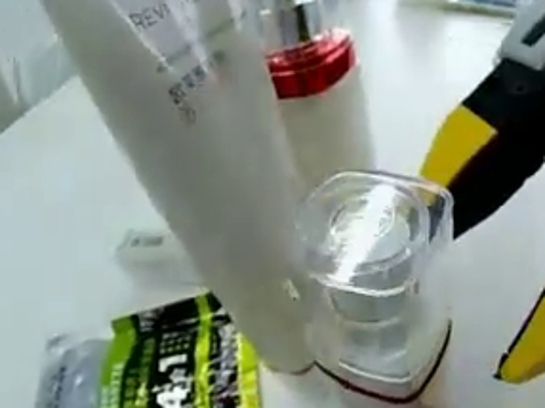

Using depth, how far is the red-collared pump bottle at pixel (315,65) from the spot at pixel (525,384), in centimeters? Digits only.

15.2

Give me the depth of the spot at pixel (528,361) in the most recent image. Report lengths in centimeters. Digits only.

6.8

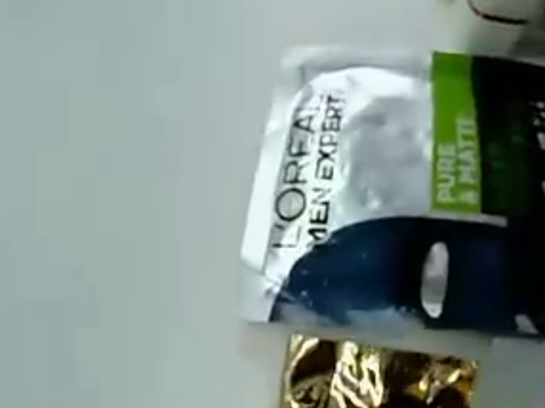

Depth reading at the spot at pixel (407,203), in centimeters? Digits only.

13.2

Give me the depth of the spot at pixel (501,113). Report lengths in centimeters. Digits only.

13.7

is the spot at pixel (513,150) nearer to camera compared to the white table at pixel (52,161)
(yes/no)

Yes

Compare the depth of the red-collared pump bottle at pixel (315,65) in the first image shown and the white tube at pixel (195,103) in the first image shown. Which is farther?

red-collared pump bottle

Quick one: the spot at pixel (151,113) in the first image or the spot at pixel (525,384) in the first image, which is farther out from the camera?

spot at pixel (525,384) in the first image

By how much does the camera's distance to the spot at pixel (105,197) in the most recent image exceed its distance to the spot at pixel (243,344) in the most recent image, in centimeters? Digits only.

3.5

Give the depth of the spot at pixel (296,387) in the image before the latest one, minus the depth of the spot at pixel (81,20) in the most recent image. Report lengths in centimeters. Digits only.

-5.4

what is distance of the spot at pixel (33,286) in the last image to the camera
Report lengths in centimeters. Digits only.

16.0

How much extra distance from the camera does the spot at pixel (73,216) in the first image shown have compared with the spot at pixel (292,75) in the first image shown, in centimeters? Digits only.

24.9

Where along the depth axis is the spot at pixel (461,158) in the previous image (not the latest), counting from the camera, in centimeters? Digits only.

10.1

